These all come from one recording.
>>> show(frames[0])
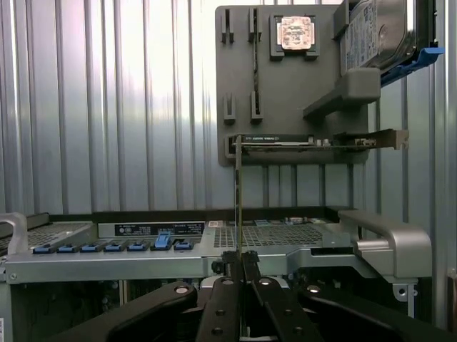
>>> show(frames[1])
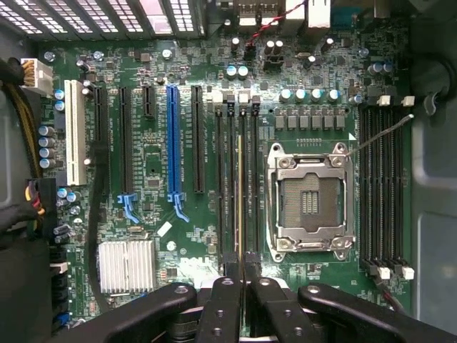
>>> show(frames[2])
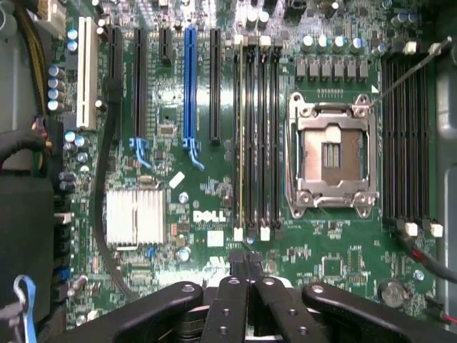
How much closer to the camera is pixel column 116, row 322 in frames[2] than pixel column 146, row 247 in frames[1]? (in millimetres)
158 mm

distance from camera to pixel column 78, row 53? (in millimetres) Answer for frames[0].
382 mm

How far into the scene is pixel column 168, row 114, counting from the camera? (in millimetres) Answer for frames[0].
383 mm

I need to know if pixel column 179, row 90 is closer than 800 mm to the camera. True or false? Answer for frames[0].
true

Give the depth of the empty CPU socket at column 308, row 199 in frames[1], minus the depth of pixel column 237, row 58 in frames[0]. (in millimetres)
-133 mm

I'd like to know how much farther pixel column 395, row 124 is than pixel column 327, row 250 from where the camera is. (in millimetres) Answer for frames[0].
152 mm

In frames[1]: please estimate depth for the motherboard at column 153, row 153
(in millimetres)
242 mm

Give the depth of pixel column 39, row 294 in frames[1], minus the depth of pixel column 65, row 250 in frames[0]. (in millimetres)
-33 mm

